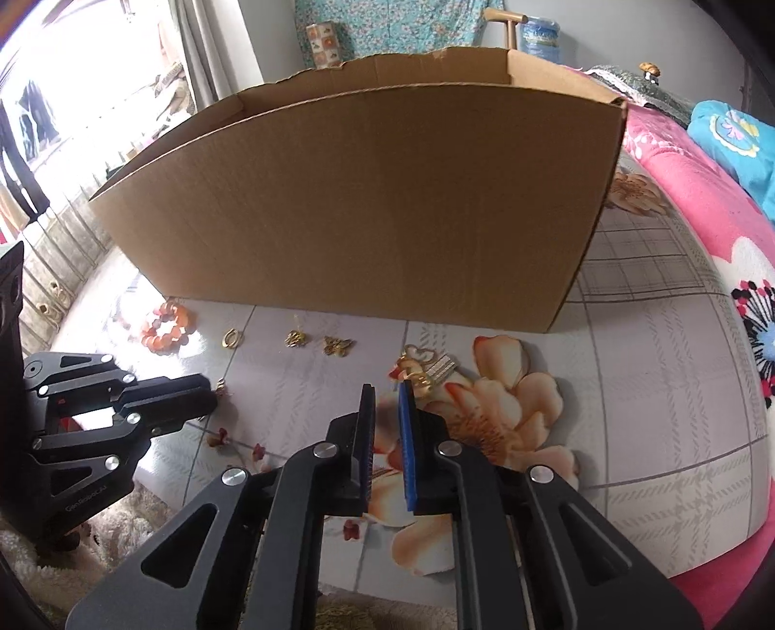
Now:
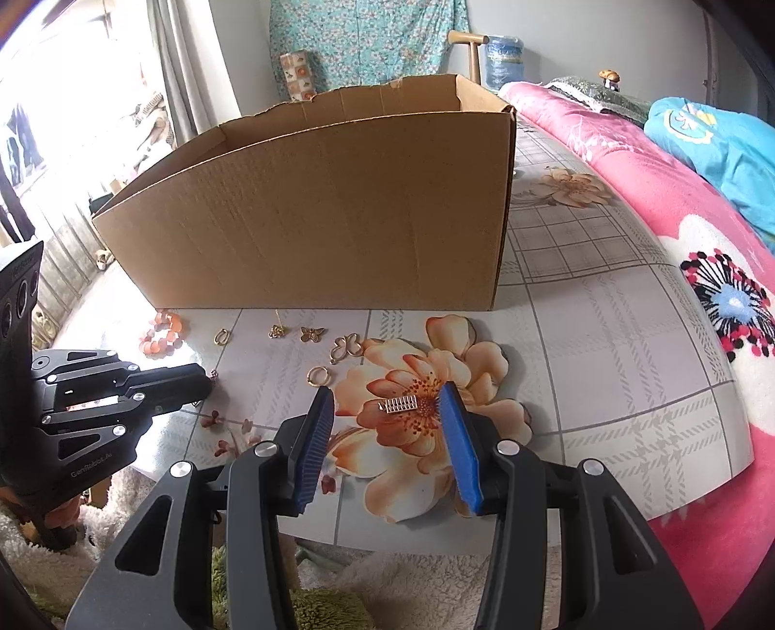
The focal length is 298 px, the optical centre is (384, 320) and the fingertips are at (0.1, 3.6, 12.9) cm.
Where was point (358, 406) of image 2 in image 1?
[390, 443]
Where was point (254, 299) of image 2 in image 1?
[269, 296]
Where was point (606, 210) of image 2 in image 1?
[665, 221]
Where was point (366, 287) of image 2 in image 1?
[405, 292]
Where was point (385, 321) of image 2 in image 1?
[425, 336]
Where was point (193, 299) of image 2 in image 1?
[200, 289]
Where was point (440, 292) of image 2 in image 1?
[495, 306]
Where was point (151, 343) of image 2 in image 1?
[155, 339]
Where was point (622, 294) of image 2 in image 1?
[682, 327]
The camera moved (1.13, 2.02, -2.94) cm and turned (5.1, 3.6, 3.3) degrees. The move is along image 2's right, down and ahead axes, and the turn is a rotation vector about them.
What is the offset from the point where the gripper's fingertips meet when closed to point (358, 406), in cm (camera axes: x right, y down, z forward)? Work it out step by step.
Match in image 1: (390, 443)
Lens distortion: small
Without the rotation = (390, 443) rotated by (-5.1, -3.6, -3.3) degrees = (379, 475)
Shift in y = 475 - 406 = 69 px
Pixels from centre = 475 - 320 = 155 px
Depth = (focal length * move down - pixels from centre * move ahead) / shift = (298 * 2.02 - 155 * (-2.94)) / 69 = (601.96 - (-455.7)) / 69 = 1057.66 / 69 = 15.3 cm
Right of the camera: about -1.4 cm
Down from the camera: about 4.6 cm
Offset = (right, down, depth) - fingertips = (-1.4, 4.6, 15.3) - (0.1, 3.6, 12.9) = (-1.5, 1.0, 2.4) cm
Is that point where the fingertips would close? no
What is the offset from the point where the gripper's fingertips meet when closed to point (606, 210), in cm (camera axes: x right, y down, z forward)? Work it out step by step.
Match in image 1: (665, 221)
Lens distortion: too large to triangulate
Depth: about 19.3 cm
Right of the camera: about 19.4 cm
Down from the camera: about -9.6 cm
Offset = (right, down, depth) - fingertips = (19.4, -9.6, 19.3) - (0.1, 3.6, 12.9) = (19.3, -13.2, 6.4) cm
Is that point where the fingertips would close? no
